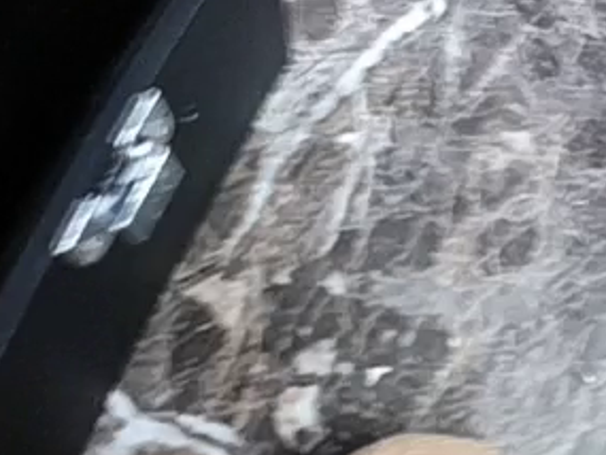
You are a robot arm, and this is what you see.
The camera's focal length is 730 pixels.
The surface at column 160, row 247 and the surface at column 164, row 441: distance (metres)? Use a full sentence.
Going straight from the surface at column 160, row 247 to the surface at column 164, row 441 covers 0.052m.
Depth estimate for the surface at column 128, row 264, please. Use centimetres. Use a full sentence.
The distance from the camera to the surface at column 128, row 264 is 15.2cm.
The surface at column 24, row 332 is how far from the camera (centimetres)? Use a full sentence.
The range from the camera to the surface at column 24, row 332 is 11.5cm.
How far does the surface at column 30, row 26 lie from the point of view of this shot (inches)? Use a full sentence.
The camera sees the surface at column 30, row 26 at a depth of 6.6in.
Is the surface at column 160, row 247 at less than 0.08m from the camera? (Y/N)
N
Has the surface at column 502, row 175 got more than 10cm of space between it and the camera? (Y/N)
Y
